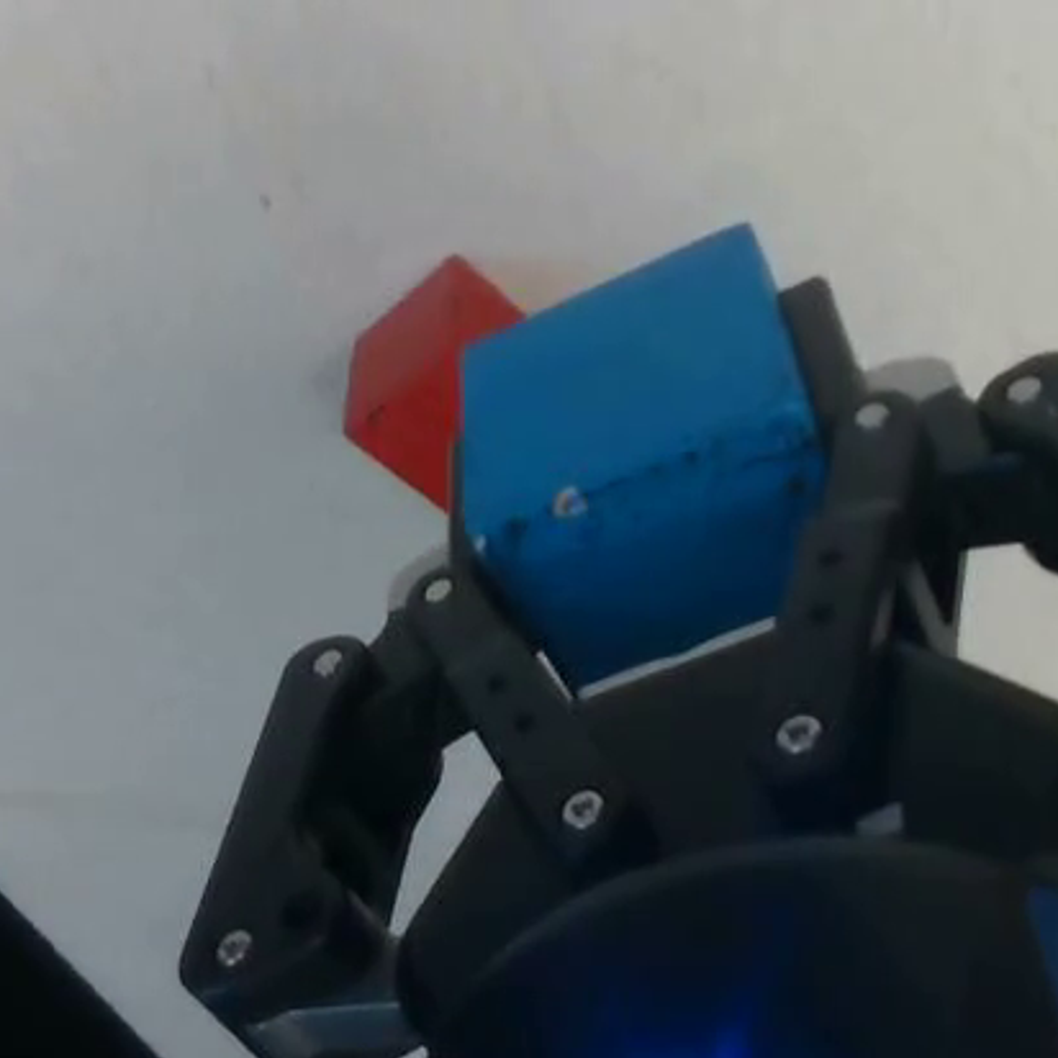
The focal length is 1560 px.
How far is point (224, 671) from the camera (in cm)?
65.1
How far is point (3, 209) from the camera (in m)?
0.497
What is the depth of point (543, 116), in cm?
46.3
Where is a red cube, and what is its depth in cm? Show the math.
Location: (412, 386)
Edges: (384, 467), (466, 261)
Size in the image = √((466 - 384)² + (467 - 261)²) = 222 px
Real size ≈ 7.0 cm
Distance from the camera = focal length · real size / size in the image = 1560 · 7.0 / 222 = 49.2 cm
